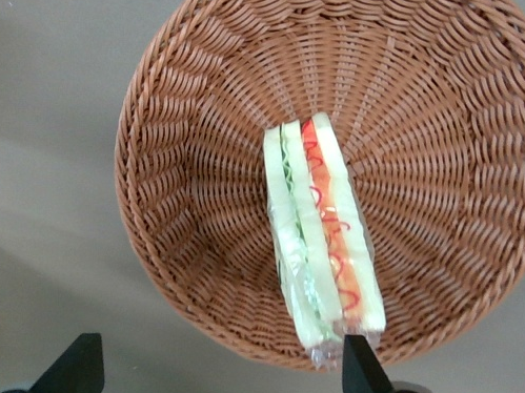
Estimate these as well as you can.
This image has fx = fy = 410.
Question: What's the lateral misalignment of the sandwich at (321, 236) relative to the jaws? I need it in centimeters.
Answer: 5.0 centimeters to the right

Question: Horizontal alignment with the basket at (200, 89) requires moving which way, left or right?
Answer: Left

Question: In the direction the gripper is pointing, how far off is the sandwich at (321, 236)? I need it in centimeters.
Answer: ~7.9 centimeters

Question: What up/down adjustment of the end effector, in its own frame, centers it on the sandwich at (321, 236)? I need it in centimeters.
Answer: 2.4 centimeters up

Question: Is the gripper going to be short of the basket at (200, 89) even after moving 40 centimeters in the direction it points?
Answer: Nope

